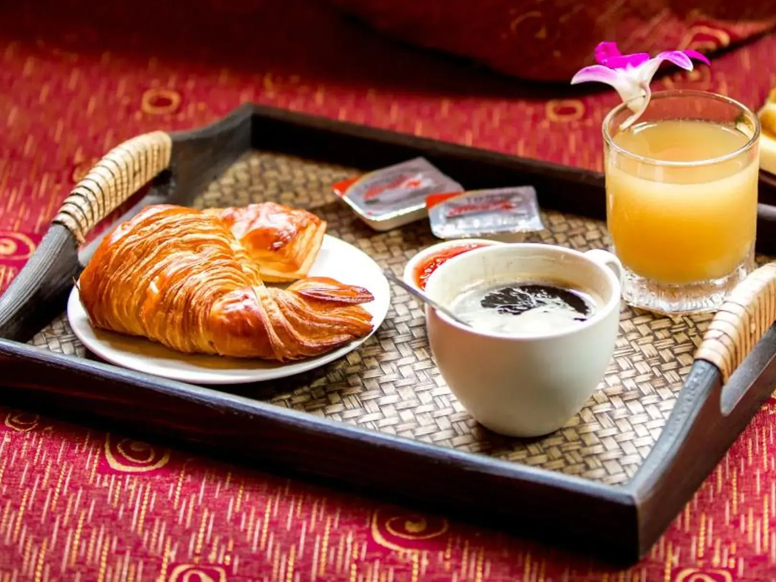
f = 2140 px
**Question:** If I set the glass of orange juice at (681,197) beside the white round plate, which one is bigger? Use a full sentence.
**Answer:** When the glass of orange juice at (681,197) is compared to the white round plate, the one with the greater longest dimension is the white round plate.

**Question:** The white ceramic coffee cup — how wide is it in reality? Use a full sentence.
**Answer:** The width of the white ceramic coffee cup is 95 mm.

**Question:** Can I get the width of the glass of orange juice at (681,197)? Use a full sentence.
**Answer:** From the image, the width of the glass of orange juice at (681,197) is estimated at 79 mm.

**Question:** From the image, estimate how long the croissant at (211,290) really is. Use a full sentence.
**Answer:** The span of the croissant at (211,290) along its longest direction is 145 mm.

